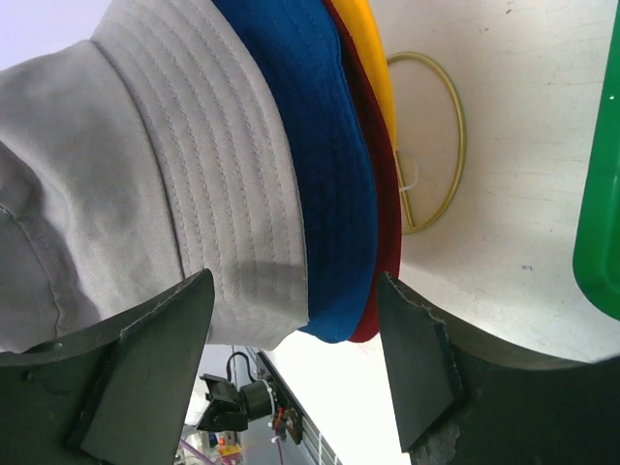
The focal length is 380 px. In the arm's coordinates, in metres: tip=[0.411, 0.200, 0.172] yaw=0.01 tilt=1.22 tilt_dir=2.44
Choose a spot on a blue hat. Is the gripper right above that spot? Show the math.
Blue hat: pixel (289, 36)
Going straight down, the gripper lands at: (385, 266)
Error right in the image ≈ -0.030 m
Error up in the image ≈ 0.096 m
Image right, in the arm's axes = (cos(yaw), sin(yaw)) = (cos(0.01), sin(0.01)) = (1.000, 0.010)
Image up, in the arm's axes = (-sin(yaw), cos(yaw)) = (-0.010, 1.000)
Move = error right × image right + error up × image up = -0.030 × (1.000, 0.010) + 0.096 × (-0.010, 1.000) = (-0.031, 0.096) m
New position = tip + move = (0.411, 0.200) + (-0.031, 0.096) = (0.380, 0.296) m
Distance to move = √((-0.031)² + 0.096²) = 0.101 m
Lined up (within 0.02 m)? 0.101 ≥ 0.02, so no
